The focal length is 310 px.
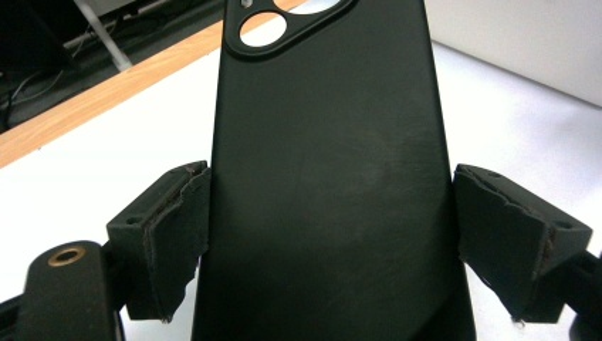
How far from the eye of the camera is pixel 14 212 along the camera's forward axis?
261 millimetres

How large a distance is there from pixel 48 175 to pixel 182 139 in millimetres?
126

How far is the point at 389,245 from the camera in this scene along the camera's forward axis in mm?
80

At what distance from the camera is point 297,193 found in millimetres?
85

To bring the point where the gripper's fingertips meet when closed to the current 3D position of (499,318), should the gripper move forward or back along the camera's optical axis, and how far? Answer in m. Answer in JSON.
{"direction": "forward", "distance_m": 0.057}

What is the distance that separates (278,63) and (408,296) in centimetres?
7.7

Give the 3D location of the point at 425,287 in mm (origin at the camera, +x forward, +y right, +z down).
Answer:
(79, 32, 30)

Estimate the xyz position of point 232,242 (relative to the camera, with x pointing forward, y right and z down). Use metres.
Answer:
(0.084, -0.019, 0.020)

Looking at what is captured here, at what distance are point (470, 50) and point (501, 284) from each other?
11.32 inches

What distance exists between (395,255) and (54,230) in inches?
10.88

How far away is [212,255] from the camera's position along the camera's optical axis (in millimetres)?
86

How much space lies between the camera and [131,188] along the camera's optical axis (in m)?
0.26

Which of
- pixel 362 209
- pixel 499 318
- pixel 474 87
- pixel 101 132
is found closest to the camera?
pixel 362 209

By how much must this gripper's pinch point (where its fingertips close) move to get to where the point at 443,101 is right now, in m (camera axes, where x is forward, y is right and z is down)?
(0.158, 0.116, -0.069)

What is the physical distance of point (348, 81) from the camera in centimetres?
9.4

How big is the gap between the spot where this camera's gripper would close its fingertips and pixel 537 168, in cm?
19.4

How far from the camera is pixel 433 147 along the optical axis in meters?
0.09

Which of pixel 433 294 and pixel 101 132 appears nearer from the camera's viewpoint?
pixel 433 294

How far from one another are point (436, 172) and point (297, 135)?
0.04 meters

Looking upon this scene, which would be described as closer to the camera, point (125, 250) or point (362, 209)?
point (125, 250)

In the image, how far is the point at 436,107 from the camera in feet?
0.30

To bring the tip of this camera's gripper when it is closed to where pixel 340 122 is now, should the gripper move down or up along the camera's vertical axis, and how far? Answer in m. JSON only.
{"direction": "up", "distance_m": 0.021}

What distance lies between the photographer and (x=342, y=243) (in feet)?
0.27

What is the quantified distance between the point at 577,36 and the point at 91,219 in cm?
39.3

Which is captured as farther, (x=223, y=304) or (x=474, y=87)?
(x=474, y=87)

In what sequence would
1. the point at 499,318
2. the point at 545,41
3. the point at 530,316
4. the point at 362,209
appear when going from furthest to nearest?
the point at 545,41 → the point at 499,318 → the point at 362,209 → the point at 530,316

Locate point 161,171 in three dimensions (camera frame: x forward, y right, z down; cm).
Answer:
(26.6, -12.1, 0.0)
